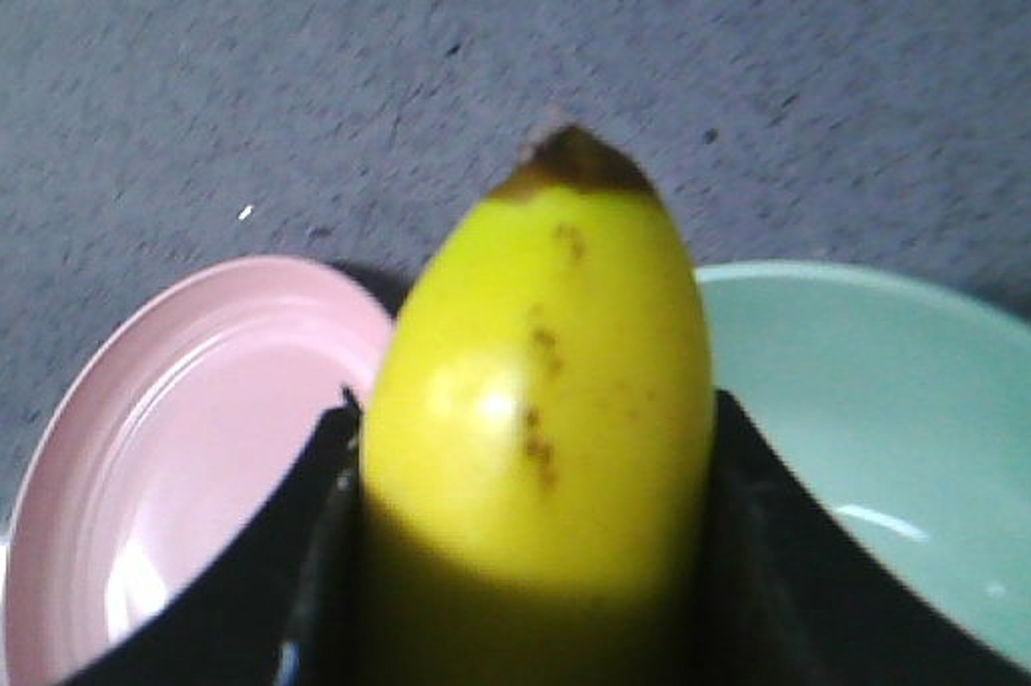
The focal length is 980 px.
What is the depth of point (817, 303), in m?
0.221
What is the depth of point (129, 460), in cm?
41.7
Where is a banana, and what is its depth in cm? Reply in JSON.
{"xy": [534, 446], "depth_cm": 8.2}
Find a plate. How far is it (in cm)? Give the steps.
Location: (179, 430)
Edges: (0, 621), (329, 267)
Size in pixels = √((329 − 0)² + (621 − 267)²) = 483 px
Physical size ≈ 19.0 cm
Depth = focal length × physical size / size in pixels = 980 × 19.0 / 483 = 38.6 cm
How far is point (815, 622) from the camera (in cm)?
6.8
